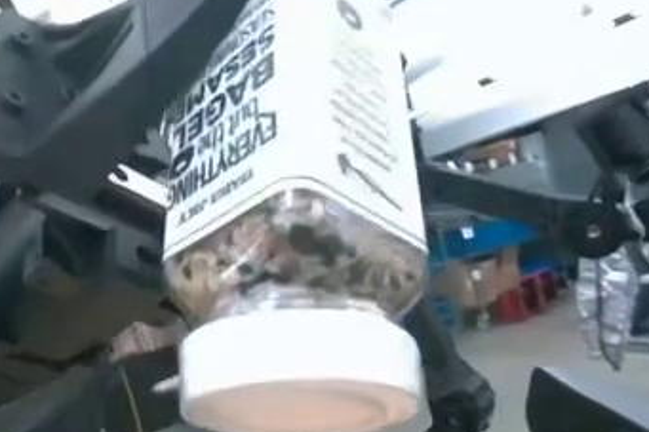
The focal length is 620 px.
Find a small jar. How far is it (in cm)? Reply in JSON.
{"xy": [295, 223], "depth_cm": 11.4}
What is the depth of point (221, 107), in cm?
13.4
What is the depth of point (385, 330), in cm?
11.2
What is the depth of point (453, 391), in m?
0.734
